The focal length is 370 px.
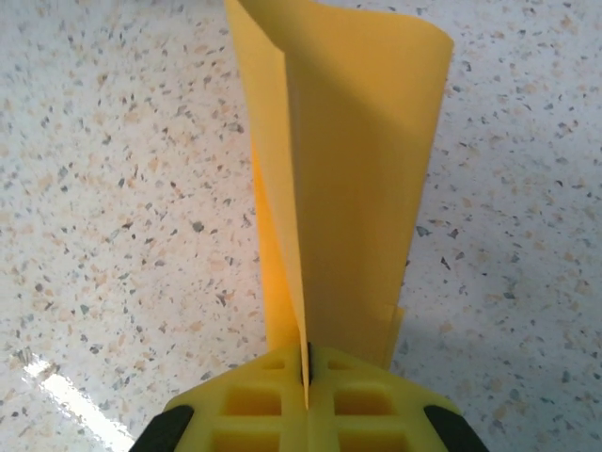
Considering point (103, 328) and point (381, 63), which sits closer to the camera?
point (103, 328)

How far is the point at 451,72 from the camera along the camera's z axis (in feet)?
0.432

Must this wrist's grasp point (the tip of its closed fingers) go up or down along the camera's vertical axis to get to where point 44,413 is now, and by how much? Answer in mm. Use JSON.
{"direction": "down", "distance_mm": 18}

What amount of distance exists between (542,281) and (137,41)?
0.162 metres

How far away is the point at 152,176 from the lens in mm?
122

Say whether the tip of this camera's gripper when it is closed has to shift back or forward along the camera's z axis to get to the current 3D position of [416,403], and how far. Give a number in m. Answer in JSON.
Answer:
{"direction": "back", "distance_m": 0.030}

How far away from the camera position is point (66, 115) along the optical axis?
129 mm

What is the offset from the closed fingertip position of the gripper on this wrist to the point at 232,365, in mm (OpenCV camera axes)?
(-22, 5, 13)

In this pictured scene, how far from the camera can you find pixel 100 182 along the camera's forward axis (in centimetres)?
12.2

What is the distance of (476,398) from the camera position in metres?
0.103

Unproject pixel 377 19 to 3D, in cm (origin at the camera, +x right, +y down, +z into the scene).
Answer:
(2.8, -7.8, 13.6)

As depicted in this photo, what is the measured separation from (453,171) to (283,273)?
0.065 m

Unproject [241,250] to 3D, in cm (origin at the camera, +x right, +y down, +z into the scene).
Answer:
(-1.9, 0.7, 11.5)

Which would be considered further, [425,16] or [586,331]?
[425,16]

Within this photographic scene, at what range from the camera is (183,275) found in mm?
114

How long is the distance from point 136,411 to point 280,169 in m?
0.082

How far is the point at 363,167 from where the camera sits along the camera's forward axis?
0.394 ft

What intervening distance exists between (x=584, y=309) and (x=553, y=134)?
0.193ft

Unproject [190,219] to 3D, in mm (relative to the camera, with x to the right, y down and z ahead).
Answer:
(-36, -3, 118)

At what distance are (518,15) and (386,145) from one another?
0.078 metres

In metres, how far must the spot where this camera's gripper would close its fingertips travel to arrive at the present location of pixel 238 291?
0.032

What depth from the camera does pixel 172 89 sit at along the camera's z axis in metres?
0.131

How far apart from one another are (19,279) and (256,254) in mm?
74

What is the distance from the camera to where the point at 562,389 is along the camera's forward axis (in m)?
0.104
